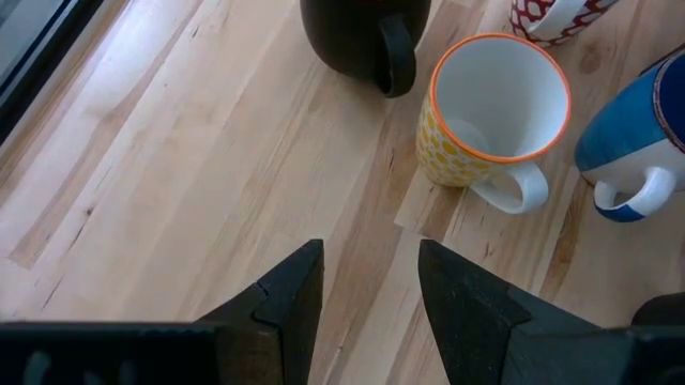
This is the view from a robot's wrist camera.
Relative to the claw's center line in the wrist camera, how far up or down is the blue mug @ (632, 143)?
Up: 0.010 m
Is it a move to the right to line the TCP up with the handle @ (650, 198)?
Yes
What's the approach distance from the fingertips to the red-and-white patterned mug @ (548, 20)?
Approx. 0.180 m
